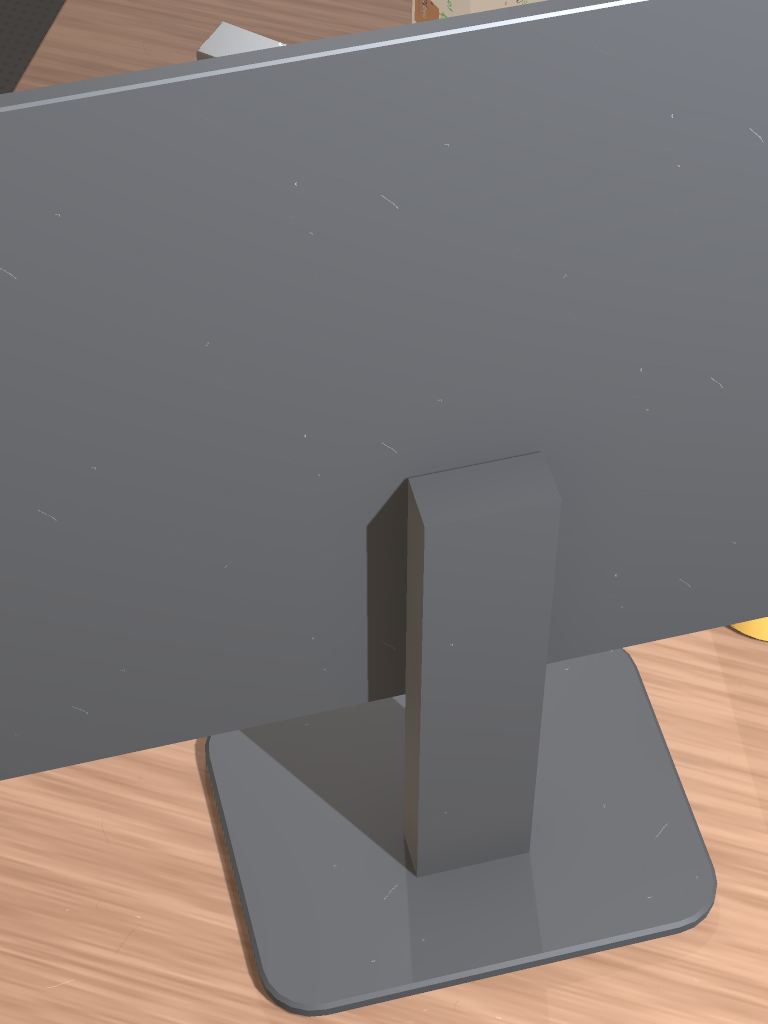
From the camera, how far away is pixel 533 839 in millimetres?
1201

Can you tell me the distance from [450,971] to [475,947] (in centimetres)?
1.7

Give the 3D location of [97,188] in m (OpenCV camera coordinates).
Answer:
(-0.094, -0.106, 0.829)

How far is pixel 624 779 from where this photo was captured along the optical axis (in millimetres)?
1221

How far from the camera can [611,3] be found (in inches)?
32.45

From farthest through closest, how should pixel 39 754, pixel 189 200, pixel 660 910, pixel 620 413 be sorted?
pixel 660 910 > pixel 39 754 > pixel 620 413 > pixel 189 200

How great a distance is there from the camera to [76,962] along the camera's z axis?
1172mm

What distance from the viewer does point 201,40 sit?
156.0cm

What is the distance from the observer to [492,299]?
3.025 feet

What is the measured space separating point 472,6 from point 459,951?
0.520 metres

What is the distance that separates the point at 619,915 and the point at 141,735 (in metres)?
0.249

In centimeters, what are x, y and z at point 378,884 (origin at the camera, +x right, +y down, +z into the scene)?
(-0.3, 17.5, 118.6)

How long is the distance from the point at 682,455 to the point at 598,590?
88 millimetres

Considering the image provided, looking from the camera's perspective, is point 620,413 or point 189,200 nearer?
point 189,200

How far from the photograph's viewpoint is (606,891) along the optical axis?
3.883 ft

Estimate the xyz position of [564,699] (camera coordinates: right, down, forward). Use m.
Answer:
(0.089, 0.093, 1.250)

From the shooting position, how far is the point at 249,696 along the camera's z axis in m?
1.083

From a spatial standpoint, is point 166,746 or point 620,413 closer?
point 620,413

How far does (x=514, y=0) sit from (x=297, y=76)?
0.600 meters

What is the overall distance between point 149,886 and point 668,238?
44.6 cm

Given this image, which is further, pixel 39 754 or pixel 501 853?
pixel 501 853

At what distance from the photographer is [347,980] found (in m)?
1.155

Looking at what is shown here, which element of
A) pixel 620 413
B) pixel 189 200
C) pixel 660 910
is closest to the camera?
pixel 189 200
